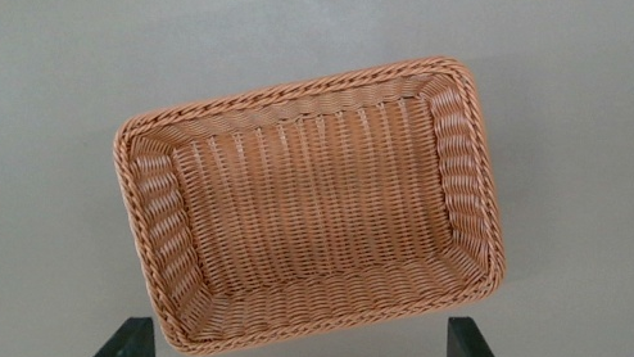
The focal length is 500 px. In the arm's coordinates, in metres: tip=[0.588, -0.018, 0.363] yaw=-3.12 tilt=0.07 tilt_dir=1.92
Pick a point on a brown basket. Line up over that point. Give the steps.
Brown basket: at (322, 204)
Spot straight below the gripper: (316, 153)
Offset right in the picture ≈ 0.005 m
Offset up in the picture ≈ -0.052 m
Picture right, in the arm's axes = (cos(yaw), sin(yaw)) = (cos(-3.12), sin(-3.12)) = (-1.000, -0.022)
Picture up, in the arm's axes = (-sin(yaw), cos(yaw)) = (0.022, -1.000)
Move = offset right × picture right + offset up × picture up = 0.005 × (-1.000, -0.022) + (-0.052) × (0.022, -1.000) = (-0.006, 0.052) m
New position = tip + move = (0.588, -0.018) + (-0.006, 0.052) = (0.582, 0.034) m
Distance to move = √((-0.006)² + 0.052²) = 0.052 m
Lined up before moving (within 0.02 m)? 0.052 ≥ 0.02, so no
